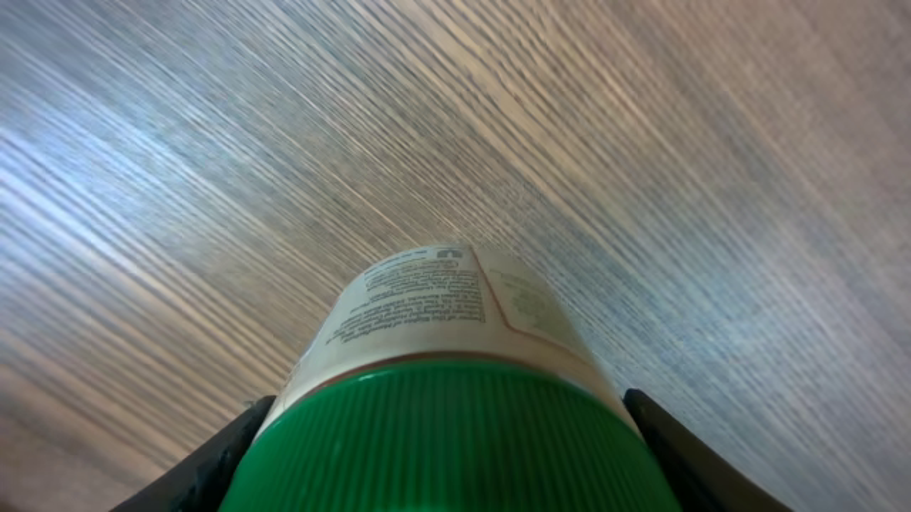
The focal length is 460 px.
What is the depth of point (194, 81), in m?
0.157
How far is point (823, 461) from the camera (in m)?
0.208
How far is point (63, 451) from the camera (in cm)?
24.0
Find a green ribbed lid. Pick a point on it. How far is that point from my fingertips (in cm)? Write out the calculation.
Where the fingertips would meet: pixel (452, 420), depth: about 9.5 cm
Green ribbed lid: pixel (437, 434), depth: about 5.8 cm
Forward = object depth - fingertip depth = 5.8 - 9.5 = -3.7 cm
Right of the fingertips: about -0.1 cm
Down from the fingertips: about -1.1 cm
Distance = sqrt(forward^2 + right^2 + down^2) = sqrt((-3.7)^2 + (-0.1)^2 + (-1.1)^2) = 3.9 cm
